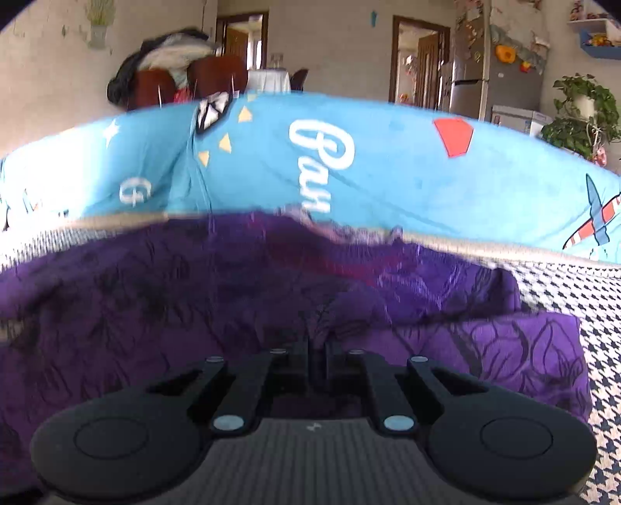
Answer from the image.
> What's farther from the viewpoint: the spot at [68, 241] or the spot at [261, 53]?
The spot at [261, 53]
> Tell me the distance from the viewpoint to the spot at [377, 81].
Approximately 3.2 metres
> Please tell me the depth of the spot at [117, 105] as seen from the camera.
Approximately 1.2 metres
